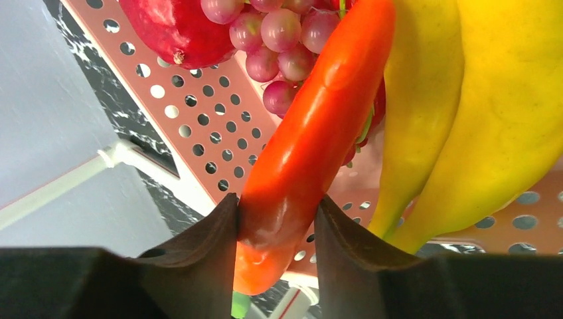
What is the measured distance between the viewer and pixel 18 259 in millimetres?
33

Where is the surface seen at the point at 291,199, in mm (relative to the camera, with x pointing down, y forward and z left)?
(15, 116, -4)

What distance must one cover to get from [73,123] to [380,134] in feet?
1.615

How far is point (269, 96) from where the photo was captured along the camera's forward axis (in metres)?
0.154

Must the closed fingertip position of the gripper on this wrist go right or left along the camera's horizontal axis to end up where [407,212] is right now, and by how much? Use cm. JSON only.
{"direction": "right", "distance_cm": 6.7}

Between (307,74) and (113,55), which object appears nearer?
(307,74)

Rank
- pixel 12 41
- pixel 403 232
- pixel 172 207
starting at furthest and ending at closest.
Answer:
pixel 172 207, pixel 12 41, pixel 403 232

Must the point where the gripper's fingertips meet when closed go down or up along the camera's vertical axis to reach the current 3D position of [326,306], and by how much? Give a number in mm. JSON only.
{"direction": "down", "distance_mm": 30}

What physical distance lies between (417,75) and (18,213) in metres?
0.499

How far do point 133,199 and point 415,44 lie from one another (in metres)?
0.603

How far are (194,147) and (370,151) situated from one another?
11.7 centimetres

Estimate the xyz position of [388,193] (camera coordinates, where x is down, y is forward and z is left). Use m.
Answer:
(0.015, 0.142, -0.053)

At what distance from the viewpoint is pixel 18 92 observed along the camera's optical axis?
400mm

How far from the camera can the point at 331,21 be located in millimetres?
121

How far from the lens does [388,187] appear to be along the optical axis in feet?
0.466

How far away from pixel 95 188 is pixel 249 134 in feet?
1.428

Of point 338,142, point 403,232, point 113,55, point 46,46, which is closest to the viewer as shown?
point 338,142

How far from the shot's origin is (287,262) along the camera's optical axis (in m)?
0.137

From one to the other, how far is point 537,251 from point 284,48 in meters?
0.131

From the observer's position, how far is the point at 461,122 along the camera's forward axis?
10.6cm

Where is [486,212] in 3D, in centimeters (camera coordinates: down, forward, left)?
(2.1, 11.8, -8.5)

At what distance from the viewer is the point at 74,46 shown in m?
0.406

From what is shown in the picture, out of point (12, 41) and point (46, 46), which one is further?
point (46, 46)

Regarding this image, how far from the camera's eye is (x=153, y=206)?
624 millimetres

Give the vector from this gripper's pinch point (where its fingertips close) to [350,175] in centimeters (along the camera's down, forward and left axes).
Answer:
(-0.9, 6.4, -5.2)

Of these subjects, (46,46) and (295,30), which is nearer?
(295,30)

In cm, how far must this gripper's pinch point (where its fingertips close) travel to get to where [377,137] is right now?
7.8
